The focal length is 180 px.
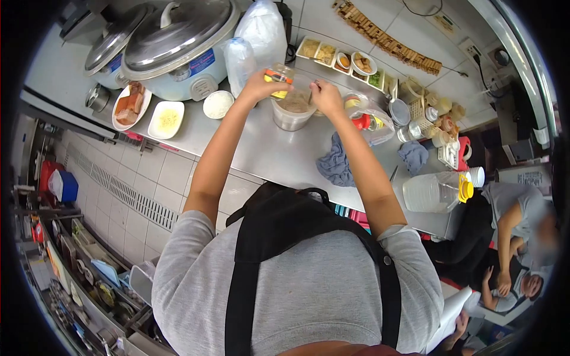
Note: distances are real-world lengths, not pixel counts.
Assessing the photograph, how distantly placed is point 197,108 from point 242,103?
348mm

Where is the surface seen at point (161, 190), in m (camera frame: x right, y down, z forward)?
(-1.077, 0.105, 1.265)

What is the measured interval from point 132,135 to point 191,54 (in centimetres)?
86.1

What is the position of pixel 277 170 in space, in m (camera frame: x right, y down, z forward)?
(-0.043, -0.031, 0.679)

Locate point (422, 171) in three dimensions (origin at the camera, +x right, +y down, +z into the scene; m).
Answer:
(0.601, -0.029, 0.662)

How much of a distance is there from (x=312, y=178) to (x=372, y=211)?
31.4 cm

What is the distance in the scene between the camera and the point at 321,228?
10.57 inches

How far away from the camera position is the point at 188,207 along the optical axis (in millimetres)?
317

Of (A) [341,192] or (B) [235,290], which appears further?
(A) [341,192]

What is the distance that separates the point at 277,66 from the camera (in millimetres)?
356

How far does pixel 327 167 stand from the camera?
0.609 meters

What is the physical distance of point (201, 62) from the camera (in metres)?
0.405

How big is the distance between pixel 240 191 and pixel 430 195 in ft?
3.977

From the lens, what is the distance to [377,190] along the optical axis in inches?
13.20

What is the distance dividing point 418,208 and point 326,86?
21.74 inches

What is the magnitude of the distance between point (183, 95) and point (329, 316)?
0.698 meters

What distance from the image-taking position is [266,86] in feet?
1.140

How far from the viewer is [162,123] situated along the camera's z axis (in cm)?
54.8

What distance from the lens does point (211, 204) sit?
1.118ft
